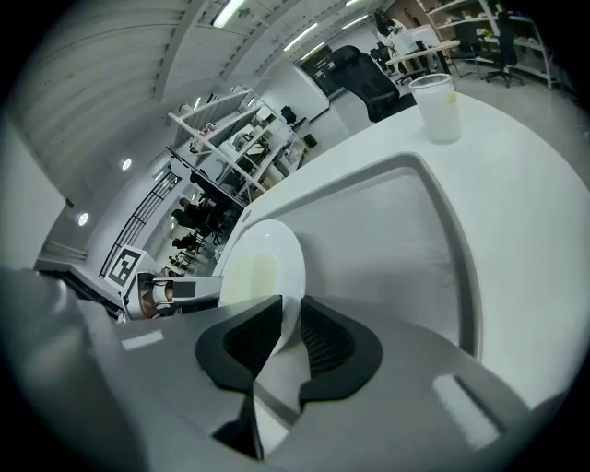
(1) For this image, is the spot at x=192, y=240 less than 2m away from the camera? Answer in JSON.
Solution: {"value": false}
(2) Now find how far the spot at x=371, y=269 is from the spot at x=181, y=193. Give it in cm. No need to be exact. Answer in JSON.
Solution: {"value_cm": 765}
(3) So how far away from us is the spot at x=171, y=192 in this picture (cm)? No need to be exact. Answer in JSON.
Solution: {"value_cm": 497}
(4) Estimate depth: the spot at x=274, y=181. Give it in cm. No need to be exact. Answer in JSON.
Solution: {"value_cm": 178}
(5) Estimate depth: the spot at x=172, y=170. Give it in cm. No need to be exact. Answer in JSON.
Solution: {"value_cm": 495}
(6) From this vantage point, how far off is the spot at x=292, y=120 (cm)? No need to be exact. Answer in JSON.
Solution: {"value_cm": 421}
